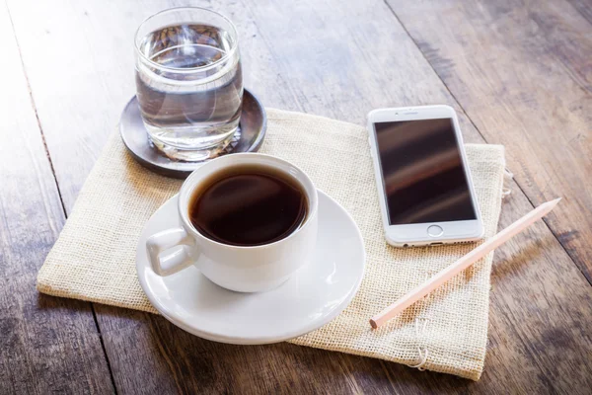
i need the depth for the glass of water at (189, 82)
Give it in centimetres.
67.4 centimeters
Let me know the depth of the white saucer at (260, 307). Give it in centimetres.
62.4 centimeters
Would the metal coaster at (183, 168) be more than 200 centimeters from the camera in this shot? Reply YES or NO.
NO
Farther one, the surface at (469, 187) or the white coffee cup at (231, 256)?
the surface at (469, 187)
